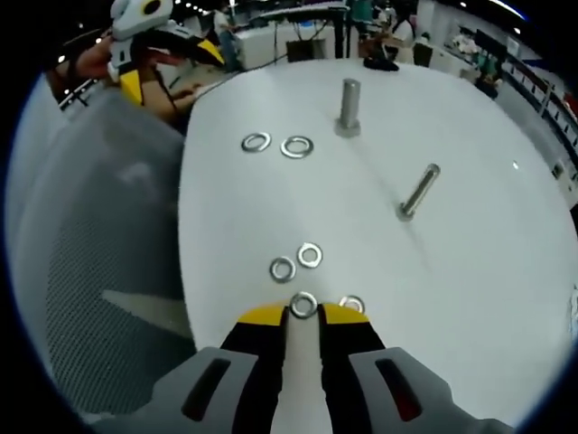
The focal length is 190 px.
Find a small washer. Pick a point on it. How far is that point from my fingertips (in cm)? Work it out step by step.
Where the fingertips would meet: pixel (301, 308), depth: about 12.5 cm
Small washer: pixel (302, 296), depth: about 12.7 cm
Forward = object depth - fingertip depth = 12.7 - 12.5 = 0.2 cm
Right of the fingertips: about 0.1 cm
Down from the fingertips: about -0.9 cm
Distance = sqrt(forward^2 + right^2 + down^2) = sqrt(0.2^2 + 0.1^2 + (-0.9)^2) = 0.9 cm
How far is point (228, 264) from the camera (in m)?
0.143
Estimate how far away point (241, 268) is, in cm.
14.1
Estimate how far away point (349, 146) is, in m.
0.195
